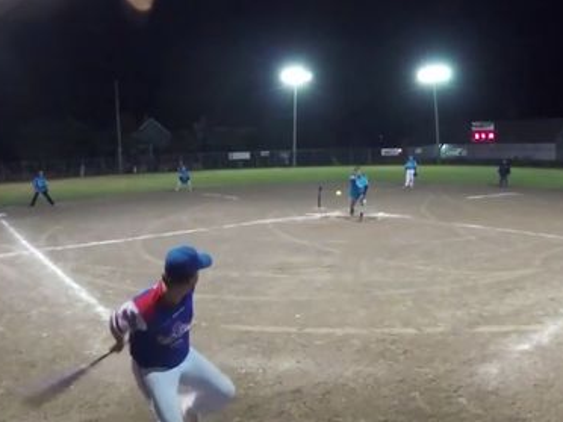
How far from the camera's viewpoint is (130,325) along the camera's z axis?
5.17 meters

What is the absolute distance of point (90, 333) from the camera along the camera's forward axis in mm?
10228

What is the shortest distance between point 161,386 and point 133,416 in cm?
219

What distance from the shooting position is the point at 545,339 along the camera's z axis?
9.58 metres

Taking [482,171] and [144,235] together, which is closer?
[144,235]

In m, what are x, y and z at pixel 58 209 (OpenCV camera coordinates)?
(-10.22, -0.07, 29.00)

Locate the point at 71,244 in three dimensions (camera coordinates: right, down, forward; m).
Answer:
(-6.24, 0.99, 18.84)

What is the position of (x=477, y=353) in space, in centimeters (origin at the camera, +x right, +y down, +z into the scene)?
(277, 201, 904)

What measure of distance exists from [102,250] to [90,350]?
28.0 feet

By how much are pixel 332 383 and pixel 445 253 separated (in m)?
9.27

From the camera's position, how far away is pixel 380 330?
10172mm

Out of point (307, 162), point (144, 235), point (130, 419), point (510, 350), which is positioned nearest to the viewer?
point (130, 419)

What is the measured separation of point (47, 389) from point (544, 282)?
33.3 ft

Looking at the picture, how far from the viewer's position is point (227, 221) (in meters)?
23.7

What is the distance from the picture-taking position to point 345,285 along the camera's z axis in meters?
13.3

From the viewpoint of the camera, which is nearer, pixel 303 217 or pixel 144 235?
pixel 144 235

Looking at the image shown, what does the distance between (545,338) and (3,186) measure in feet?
155

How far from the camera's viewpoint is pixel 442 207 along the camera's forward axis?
26.9 m

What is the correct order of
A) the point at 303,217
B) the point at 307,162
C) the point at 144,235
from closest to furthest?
the point at 144,235 < the point at 303,217 < the point at 307,162

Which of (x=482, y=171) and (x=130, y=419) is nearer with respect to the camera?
(x=130, y=419)

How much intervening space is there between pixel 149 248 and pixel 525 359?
11636 millimetres

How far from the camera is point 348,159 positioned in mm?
69640

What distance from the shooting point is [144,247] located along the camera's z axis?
59.7 feet
